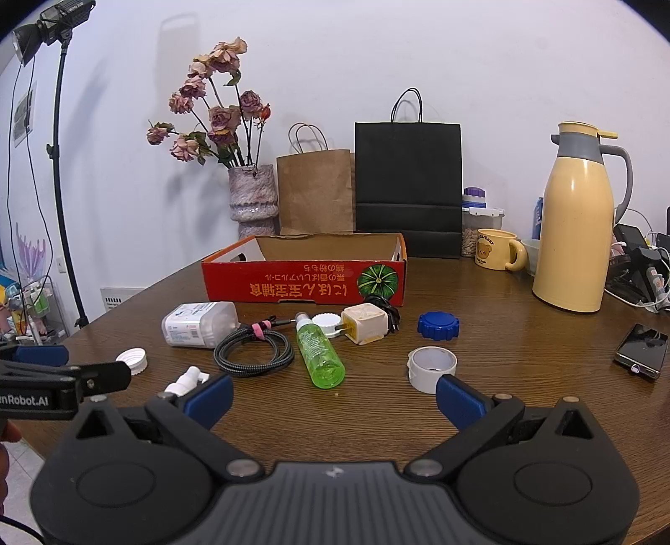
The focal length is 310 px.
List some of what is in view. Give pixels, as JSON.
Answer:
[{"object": "small white ridged cap", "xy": [327, 323]}, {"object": "ring cap", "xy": [431, 367]}]

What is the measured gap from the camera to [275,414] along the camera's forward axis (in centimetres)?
25.5

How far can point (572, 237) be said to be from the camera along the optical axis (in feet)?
1.231

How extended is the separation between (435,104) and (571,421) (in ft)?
2.762

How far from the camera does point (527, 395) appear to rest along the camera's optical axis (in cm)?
25.1

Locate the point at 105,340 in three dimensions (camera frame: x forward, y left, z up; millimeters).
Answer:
(382, 358, -58)

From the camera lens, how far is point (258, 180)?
0.734 meters

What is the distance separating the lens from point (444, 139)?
61.3 centimetres

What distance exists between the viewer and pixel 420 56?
61.9 cm

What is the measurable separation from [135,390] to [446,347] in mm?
356

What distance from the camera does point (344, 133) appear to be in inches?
29.54

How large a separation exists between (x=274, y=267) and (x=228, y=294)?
0.101 metres

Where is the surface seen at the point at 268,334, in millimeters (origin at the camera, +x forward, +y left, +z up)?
(368, 83, -39)

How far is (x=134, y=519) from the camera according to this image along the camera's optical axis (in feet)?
0.112

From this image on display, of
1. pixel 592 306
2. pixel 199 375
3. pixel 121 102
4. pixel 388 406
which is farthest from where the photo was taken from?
pixel 121 102

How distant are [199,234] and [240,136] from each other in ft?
1.168

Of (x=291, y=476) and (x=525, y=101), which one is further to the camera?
(x=525, y=101)

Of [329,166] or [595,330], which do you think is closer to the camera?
[595,330]
